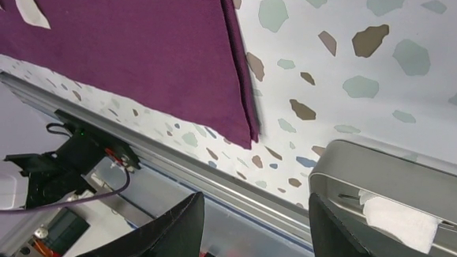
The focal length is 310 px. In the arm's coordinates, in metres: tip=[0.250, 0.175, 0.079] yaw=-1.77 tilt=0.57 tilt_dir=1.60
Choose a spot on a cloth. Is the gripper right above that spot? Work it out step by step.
Cloth: pixel (147, 35)
Where the gripper would land: (322, 100)
Error right in the image ≈ -0.136 m
Error up in the image ≈ -0.004 m
Image right, in the arm's axes = (cos(yaw), sin(yaw)) = (cos(-1.77), sin(-1.77)) = (-0.198, -0.980)
Image up, in the arm's axes = (-sin(yaw), cos(yaw)) = (0.980, -0.198)
Move = error right · image right + error up · image up = -0.136 · (-0.198, -0.980) + (-0.004) · (0.980, -0.198) = (0.023, 0.134) m
Target = tip + move = (0.250, 0.175) + (0.023, 0.134) = (0.273, 0.309) m
Distance to move = √(0.023² + 0.134²) = 0.136 m
Lined up (within 0.02 m)? 0.136 ≥ 0.02, so no
